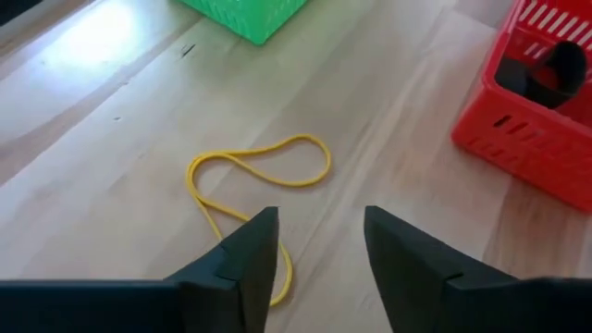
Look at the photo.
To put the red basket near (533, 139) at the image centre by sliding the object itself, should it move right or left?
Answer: left
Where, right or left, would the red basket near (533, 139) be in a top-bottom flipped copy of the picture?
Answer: right
